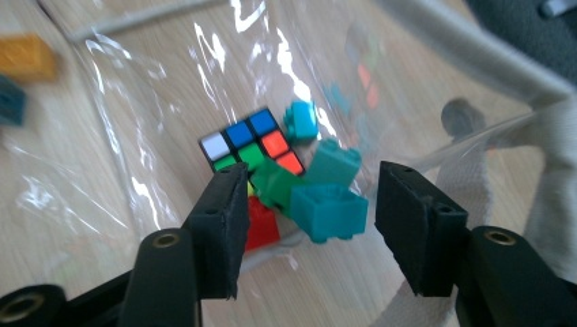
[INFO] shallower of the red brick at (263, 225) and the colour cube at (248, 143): The red brick.
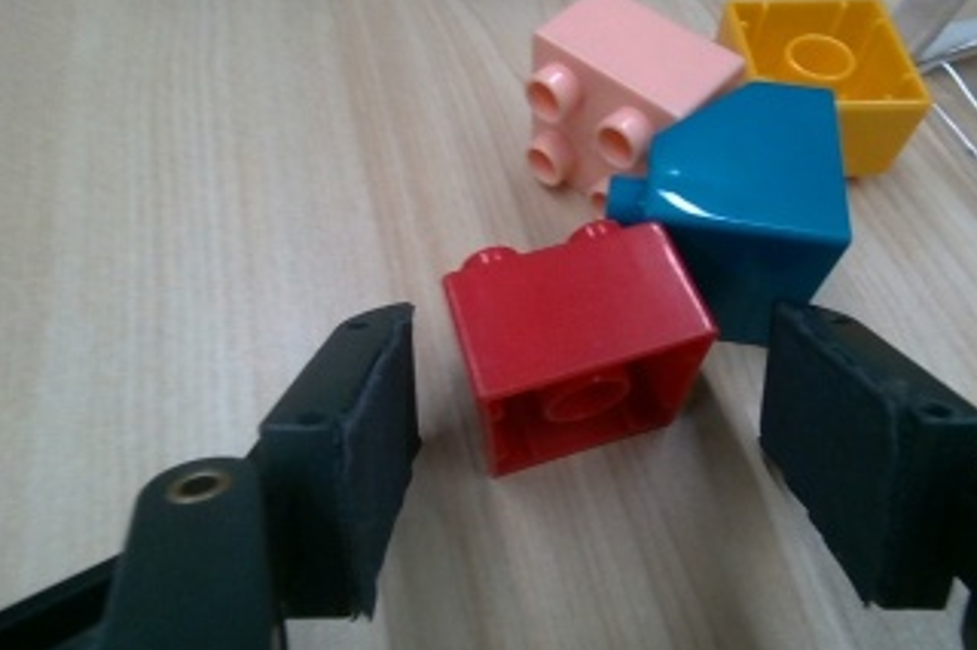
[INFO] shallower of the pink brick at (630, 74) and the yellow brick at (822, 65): The pink brick.
